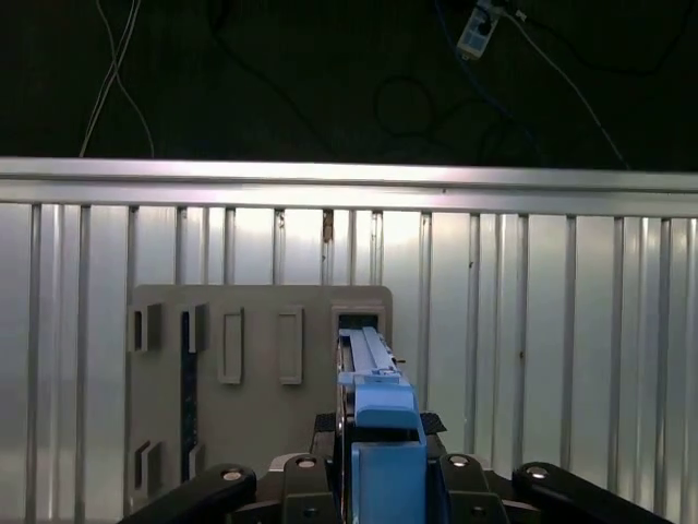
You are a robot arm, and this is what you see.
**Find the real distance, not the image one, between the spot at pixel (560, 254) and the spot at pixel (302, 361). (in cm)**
22.5

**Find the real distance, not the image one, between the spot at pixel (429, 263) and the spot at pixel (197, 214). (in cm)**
19.2

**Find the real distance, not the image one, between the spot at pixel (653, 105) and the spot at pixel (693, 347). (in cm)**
112.4

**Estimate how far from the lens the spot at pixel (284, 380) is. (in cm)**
33.2

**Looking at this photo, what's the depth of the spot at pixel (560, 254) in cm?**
35.2

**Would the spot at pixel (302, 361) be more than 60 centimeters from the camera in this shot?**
no

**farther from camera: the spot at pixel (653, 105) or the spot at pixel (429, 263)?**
spot at pixel (653, 105)

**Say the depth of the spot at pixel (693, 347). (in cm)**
35.2

